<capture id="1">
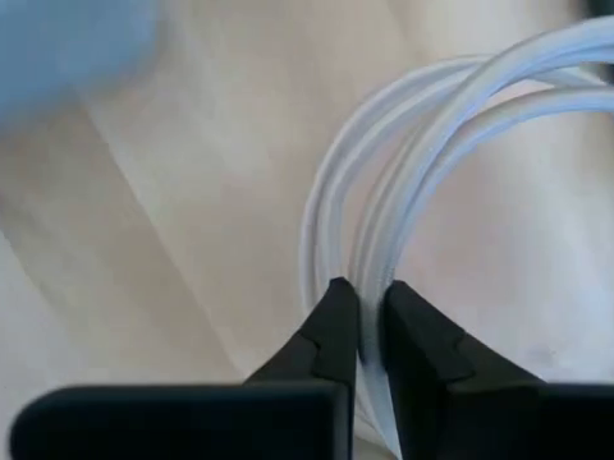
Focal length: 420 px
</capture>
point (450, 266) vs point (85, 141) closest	Point (85, 141).
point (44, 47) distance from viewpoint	16.5 centimetres.
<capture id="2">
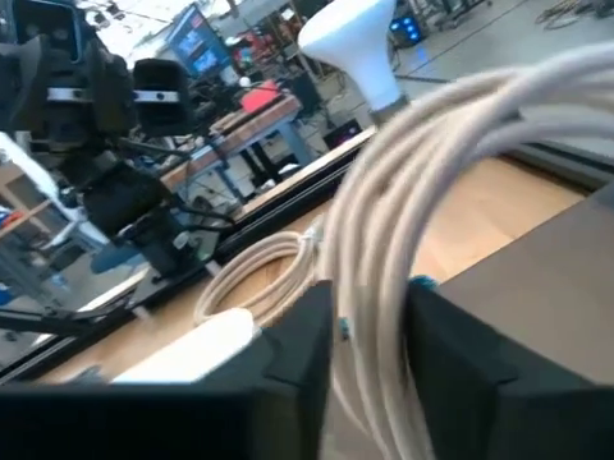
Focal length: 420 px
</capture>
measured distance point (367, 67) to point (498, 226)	18.6 centimetres.
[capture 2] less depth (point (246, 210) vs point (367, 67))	Point (367, 67).
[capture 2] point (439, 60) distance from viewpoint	437.7 centimetres.
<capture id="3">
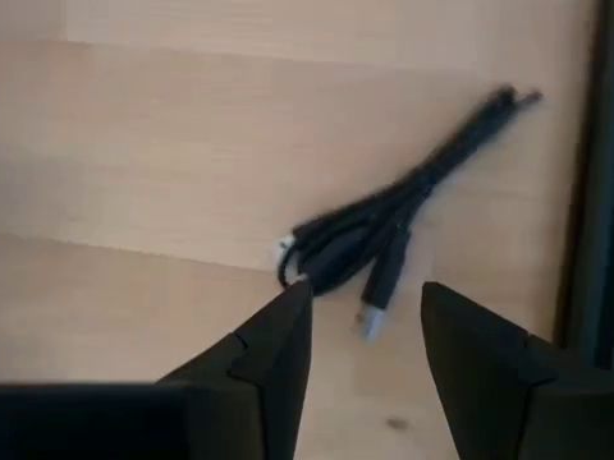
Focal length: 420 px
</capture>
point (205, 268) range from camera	19.2 centimetres.
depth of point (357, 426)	18.1 centimetres.
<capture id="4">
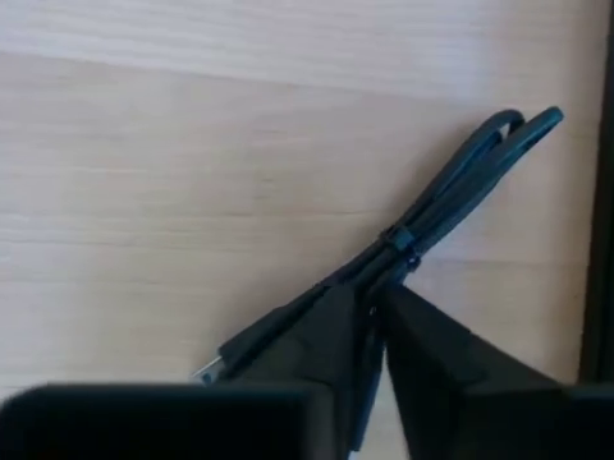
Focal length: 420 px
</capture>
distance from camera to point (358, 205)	12.2 centimetres.
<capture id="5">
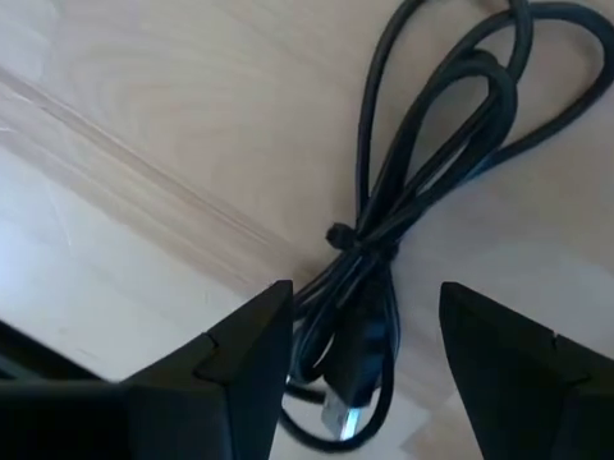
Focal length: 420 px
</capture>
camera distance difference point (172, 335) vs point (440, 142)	4.4 centimetres.
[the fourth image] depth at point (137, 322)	11.7 centimetres.
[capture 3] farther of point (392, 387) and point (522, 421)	Point (392, 387).
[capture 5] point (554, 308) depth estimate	12.0 centimetres.
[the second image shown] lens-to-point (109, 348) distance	50.7 centimetres.
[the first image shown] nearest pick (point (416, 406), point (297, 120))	Point (416, 406).
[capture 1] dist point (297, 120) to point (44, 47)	10.2 centimetres.
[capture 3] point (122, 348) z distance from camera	19.8 centimetres.
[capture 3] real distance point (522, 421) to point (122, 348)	18.4 centimetres.
